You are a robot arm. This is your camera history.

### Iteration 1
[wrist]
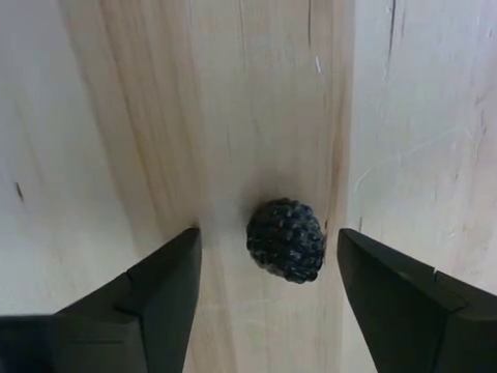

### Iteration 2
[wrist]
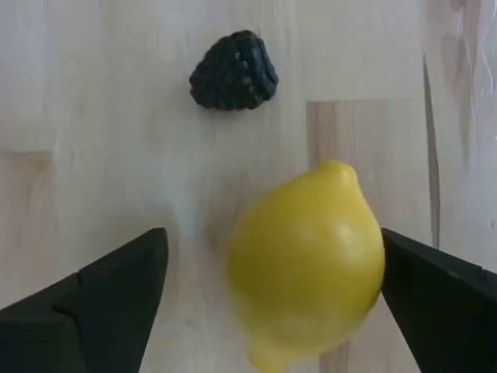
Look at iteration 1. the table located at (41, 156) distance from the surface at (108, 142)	2 cm
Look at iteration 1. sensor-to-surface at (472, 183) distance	12 cm
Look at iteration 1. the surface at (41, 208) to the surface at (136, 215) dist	3 cm
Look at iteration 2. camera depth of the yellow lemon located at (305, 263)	8 cm
